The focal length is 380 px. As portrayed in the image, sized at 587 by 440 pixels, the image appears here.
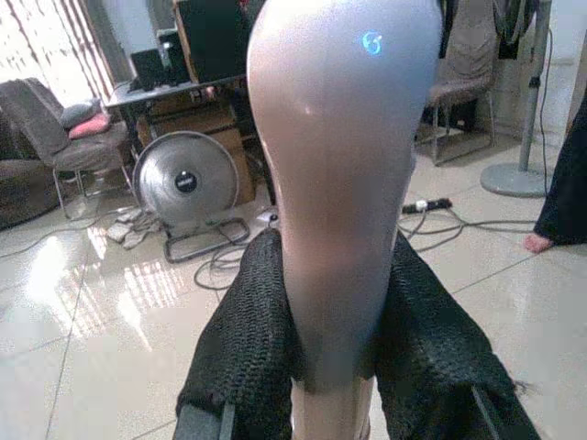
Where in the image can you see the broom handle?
(336, 182)

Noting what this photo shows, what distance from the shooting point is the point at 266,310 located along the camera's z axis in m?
0.062

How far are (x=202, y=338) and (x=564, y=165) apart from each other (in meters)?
1.425

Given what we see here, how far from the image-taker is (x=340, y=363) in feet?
0.227

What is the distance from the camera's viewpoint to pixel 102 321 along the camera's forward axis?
1.266m

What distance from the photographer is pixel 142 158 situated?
1.455m

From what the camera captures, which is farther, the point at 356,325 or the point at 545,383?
the point at 545,383

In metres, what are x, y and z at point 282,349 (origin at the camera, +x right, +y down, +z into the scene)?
(-0.002, 0.020, 0.059)

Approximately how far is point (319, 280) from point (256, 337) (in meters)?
0.013

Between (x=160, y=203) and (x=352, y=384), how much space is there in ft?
4.941

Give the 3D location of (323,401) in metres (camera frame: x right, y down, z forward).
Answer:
(0.005, 0.038, 0.079)

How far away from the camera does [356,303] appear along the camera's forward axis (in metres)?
0.061

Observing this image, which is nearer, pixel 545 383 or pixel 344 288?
pixel 344 288

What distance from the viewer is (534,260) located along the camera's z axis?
1229 millimetres

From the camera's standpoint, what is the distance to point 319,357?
6.9cm

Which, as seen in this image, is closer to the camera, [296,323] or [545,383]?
[296,323]

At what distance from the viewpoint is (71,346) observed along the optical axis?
1182 millimetres

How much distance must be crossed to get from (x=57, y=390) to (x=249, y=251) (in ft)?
4.066
